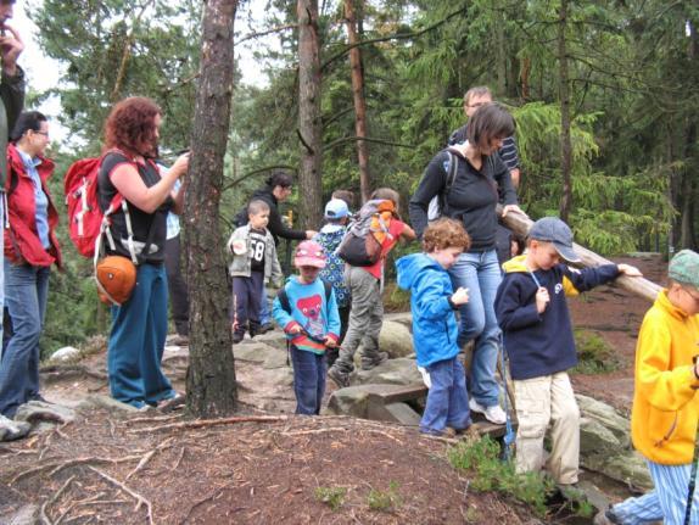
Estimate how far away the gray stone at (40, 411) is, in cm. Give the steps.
Opposite edges: (16, 411), (75, 414)
Actual size ≈ 38.8 cm
Size in pixels = √((75 - 16)² + (414 - 411)²) = 59 px
Focal length ≈ 620 px
Depth = focal length · actual size / size in pixels = 620 · 38.8 / 59 = 407.7 cm
